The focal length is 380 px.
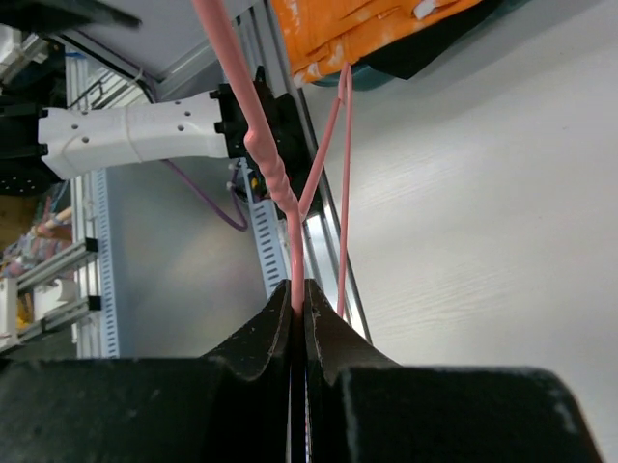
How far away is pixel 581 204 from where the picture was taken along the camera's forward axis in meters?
0.376

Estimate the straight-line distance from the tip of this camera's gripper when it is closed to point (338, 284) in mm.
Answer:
339

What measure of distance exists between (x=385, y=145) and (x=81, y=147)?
360 millimetres

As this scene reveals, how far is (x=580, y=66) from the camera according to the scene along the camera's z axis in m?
0.397

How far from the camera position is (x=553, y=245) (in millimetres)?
383

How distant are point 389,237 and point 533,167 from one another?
174mm

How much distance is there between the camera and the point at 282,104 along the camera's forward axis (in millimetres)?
575

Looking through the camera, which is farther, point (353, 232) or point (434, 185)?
point (353, 232)

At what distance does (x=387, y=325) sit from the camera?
45.4 centimetres

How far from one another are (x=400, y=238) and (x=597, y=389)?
0.784ft

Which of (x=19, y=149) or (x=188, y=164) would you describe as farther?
(x=188, y=164)

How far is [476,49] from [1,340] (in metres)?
1.010

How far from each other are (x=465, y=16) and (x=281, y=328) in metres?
0.400

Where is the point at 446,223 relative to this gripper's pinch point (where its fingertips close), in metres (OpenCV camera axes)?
(0.164, -0.033, 0.290)

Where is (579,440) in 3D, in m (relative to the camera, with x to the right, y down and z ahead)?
(0.023, 0.017, 0.031)

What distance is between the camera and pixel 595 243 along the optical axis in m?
0.366

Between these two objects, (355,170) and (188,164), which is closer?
(355,170)

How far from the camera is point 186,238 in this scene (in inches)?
25.46

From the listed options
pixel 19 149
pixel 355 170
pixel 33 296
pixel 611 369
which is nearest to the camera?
pixel 611 369

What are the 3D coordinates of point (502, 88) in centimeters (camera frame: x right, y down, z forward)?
(22.3, -16.9, 43.2)

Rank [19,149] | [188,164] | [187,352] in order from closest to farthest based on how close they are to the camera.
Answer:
[19,149] → [187,352] → [188,164]

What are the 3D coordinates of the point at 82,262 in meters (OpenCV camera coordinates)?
(-0.464, 0.058, 0.769)

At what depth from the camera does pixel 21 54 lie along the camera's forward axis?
1020 millimetres

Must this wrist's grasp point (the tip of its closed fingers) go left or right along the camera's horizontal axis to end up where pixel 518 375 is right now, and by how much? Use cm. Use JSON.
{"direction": "right", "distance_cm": 2.3}

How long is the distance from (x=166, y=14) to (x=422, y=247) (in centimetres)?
56.4

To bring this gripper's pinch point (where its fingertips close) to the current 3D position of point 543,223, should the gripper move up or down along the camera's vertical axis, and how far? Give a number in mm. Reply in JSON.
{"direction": "up", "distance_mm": 32}

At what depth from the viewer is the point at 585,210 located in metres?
0.374
